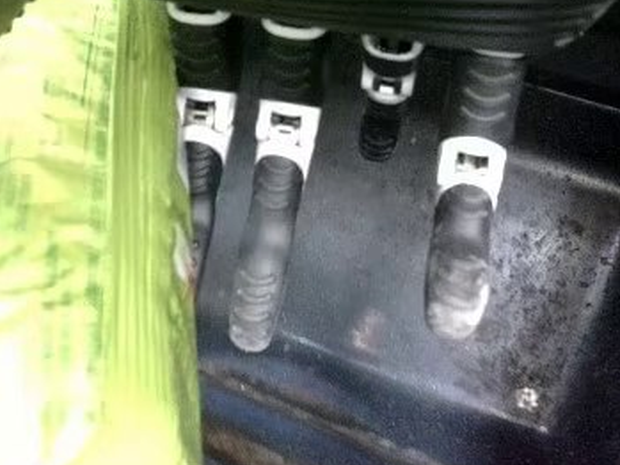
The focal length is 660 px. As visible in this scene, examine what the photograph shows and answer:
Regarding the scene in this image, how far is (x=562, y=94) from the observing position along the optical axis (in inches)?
11.57

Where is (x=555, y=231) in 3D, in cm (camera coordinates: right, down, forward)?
(11.7, 0.0, 30.4)

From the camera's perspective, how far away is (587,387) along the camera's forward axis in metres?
0.28

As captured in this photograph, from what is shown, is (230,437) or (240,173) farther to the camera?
(240,173)

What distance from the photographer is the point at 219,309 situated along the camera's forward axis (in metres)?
0.35

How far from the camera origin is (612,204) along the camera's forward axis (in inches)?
11.66

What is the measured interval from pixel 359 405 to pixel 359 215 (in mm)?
94

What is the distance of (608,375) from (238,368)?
6.92 inches

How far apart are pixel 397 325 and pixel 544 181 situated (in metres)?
0.10

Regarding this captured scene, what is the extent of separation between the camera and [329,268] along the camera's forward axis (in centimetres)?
33.6

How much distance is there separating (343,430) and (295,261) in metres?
0.09

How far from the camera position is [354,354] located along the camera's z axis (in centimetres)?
32.7

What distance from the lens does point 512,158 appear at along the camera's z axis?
0.31 metres

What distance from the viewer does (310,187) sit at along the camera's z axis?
1.126 ft

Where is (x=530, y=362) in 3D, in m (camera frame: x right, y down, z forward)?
(0.103, 0.063, 0.300)

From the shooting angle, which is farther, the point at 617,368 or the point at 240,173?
the point at 240,173

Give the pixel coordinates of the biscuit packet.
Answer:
(43,309)
